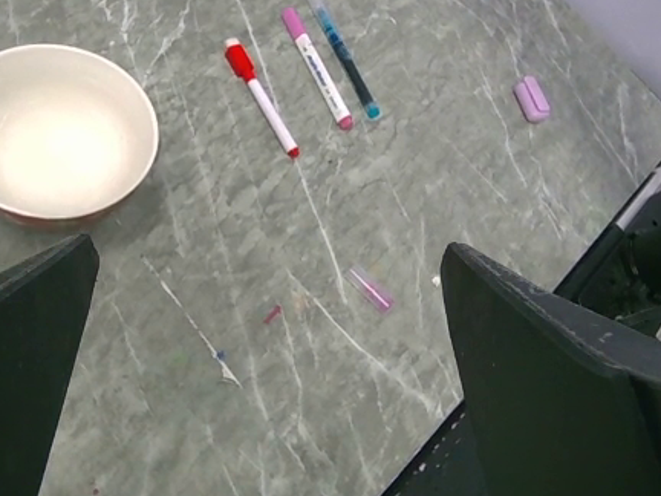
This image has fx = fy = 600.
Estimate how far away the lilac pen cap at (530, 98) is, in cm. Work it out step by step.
Physical size ~ 4.5 cm
Endpoints: (522, 80), (542, 121)
Apparent size = sqrt((542 - 522)**2 + (121 - 80)**2) = 46 px
Distance from the camera = focal length * physical size / apparent size = 600 * 4.5 / 46 = 58.7 cm
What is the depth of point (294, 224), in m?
0.438
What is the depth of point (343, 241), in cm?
44.6
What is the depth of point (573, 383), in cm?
8.0
